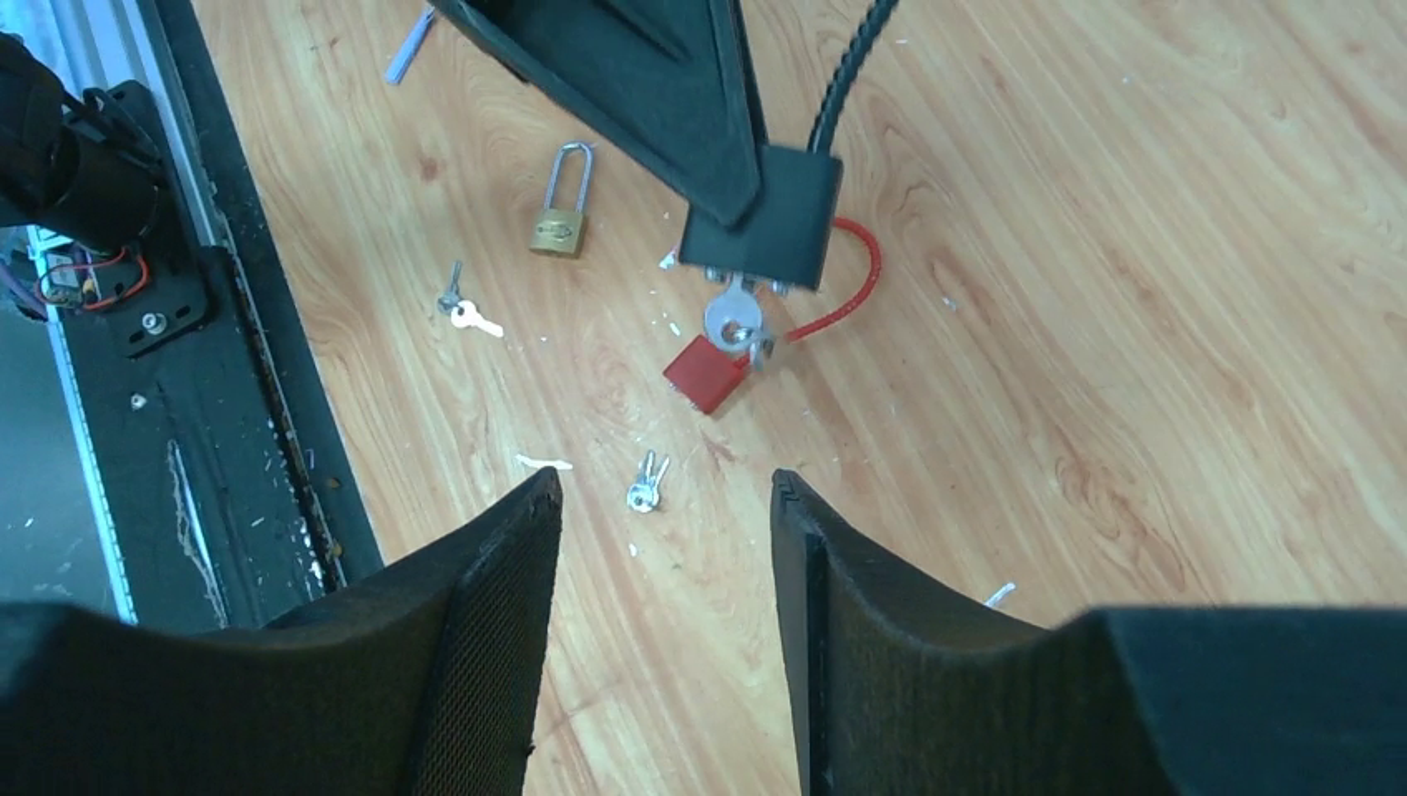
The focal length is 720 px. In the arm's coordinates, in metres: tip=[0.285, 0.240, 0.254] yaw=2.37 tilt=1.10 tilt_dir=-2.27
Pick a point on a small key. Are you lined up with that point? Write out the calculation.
Small key: pixel (467, 319)
Spot straight below the gripper: (747, 530)
Offset right in the image ≈ -0.168 m
Offset up in the image ≈ 0.125 m
Image right, in the arm's axes = (cos(yaw), sin(yaw)) = (cos(2.37), sin(2.37)) = (-0.717, 0.697)
Image up, in the arm's axes = (-sin(yaw), cos(yaw)) = (-0.697, -0.717)
Move = offset right * image right + offset up * image up = -0.168 * (-0.717, 0.697) + 0.125 * (-0.697, -0.717) = (0.033, -0.207) m
Goal = tip + move = (0.285, 0.240) + (0.033, -0.207) = (0.318, 0.033) m
Length of the move = sqrt(0.033^2 + (-0.207)^2) = 0.210 m
Lined up (within 0.02 m)? 0.210 >= 0.02, so no
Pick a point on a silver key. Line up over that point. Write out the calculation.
Silver key: pixel (642, 496)
Spot straight below the gripper: (747, 530)
Offset right in the image ≈ -0.057 m
Offset up in the image ≈ 0.018 m
Image right, in the arm's axes = (cos(yaw), sin(yaw)) = (cos(2.37), sin(2.37)) = (-0.717, 0.697)
Image up, in the arm's axes = (-sin(yaw), cos(yaw)) = (-0.697, -0.717)
Move = offset right * image right + offset up * image up = -0.057 * (-0.717, 0.697) + 0.018 * (-0.697, -0.717) = (0.028, -0.053) m
Goal = tip + move = (0.285, 0.240) + (0.028, -0.053) = (0.313, 0.187) m
Length of the move = sqrt(0.028^2 + (-0.053)^2) = 0.060 m
Lined up before moving (within 0.02 m)? 0.060 >= 0.02, so no
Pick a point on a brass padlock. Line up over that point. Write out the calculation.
Brass padlock: pixel (559, 231)
Spot straight below the gripper: (747, 530)
Offset right in the image ≈ -0.107 m
Offset up in the image ≈ 0.172 m
Image right, in the arm's axes = (cos(yaw), sin(yaw)) = (cos(2.37), sin(2.37)) = (-0.717, 0.697)
Image up, in the arm's axes = (-sin(yaw), cos(yaw)) = (-0.697, -0.717)
Move = offset right * image right + offset up * image up = -0.107 * (-0.717, 0.697) + 0.172 * (-0.697, -0.717) = (-0.043, -0.198) m
Goal = tip + move = (0.285, 0.240) + (-0.043, -0.198) = (0.242, 0.042) m
Length of the move = sqrt((-0.043)^2 + (-0.198)^2) = 0.203 m
Lined up before moving (within 0.02 m)? 0.203 >= 0.02, so no
